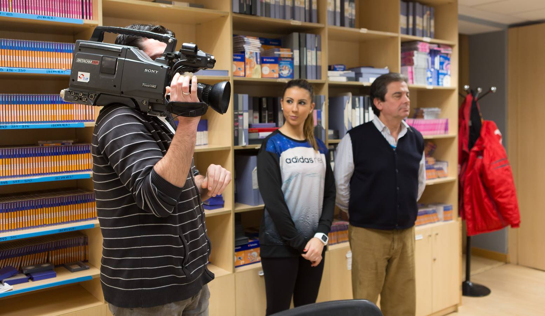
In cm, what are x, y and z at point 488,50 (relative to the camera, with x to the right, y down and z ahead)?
(227, -113, 504)

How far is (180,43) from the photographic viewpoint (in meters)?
2.82

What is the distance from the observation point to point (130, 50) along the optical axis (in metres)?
1.31

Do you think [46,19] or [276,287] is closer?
[46,19]

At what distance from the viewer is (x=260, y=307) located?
2818mm

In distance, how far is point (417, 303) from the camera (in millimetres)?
3578

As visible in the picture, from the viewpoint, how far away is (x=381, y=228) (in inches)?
104

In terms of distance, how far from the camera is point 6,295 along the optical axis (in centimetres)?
201

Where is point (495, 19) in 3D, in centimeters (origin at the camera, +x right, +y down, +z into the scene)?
(217, -135, 465)

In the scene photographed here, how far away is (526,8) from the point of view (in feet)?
13.9

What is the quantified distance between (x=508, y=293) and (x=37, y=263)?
3838mm

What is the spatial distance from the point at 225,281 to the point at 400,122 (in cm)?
136

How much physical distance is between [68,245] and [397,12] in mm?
2636

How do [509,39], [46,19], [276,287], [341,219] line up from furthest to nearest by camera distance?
[509,39] > [341,219] > [276,287] > [46,19]

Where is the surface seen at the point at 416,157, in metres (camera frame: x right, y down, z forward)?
(0.85, 0.00, 2.83)

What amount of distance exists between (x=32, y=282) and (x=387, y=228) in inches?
70.5

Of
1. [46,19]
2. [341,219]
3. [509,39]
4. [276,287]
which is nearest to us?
[46,19]

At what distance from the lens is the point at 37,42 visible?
208 centimetres

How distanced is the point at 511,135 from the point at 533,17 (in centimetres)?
117

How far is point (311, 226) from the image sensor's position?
2.51 metres

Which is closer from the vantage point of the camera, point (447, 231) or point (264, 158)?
point (264, 158)

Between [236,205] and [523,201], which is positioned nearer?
[236,205]

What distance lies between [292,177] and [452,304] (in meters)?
2.20
